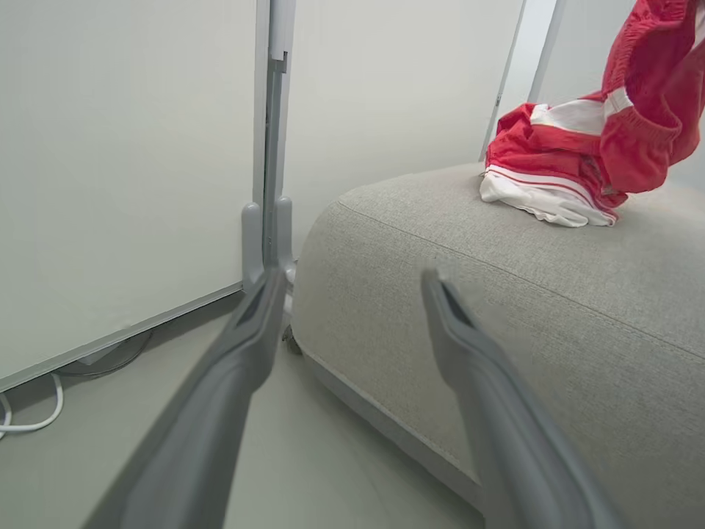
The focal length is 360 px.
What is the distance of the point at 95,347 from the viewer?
0.545 meters

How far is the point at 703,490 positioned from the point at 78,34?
2.325 ft

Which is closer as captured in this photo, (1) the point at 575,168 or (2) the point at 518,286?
(2) the point at 518,286

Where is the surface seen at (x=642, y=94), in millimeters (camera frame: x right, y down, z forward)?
(278, -163, 320)

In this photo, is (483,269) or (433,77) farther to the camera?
(433,77)

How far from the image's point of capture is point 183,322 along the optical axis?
716 mm

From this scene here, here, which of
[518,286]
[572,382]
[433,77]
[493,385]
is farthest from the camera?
[433,77]

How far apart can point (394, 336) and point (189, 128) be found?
42.2cm

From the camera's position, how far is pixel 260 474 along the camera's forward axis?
0.477 meters

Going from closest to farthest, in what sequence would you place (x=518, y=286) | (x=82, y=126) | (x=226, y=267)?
(x=518, y=286) → (x=82, y=126) → (x=226, y=267)

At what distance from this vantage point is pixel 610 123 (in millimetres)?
340

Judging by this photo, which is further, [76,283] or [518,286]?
[76,283]

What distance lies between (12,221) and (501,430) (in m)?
0.545

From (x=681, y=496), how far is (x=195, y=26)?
709mm

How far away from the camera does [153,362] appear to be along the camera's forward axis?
61.9 cm

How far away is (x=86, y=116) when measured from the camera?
1.388ft

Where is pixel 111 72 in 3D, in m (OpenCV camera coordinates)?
(-0.290, -0.231, 0.423)

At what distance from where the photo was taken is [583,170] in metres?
0.381

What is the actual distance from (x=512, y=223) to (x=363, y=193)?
0.188 m

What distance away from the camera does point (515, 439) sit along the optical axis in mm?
58

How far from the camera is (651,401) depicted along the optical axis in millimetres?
251

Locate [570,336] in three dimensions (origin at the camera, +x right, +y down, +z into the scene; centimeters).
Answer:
(17.7, 5.8, 28.5)

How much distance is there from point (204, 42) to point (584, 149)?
51.1 cm
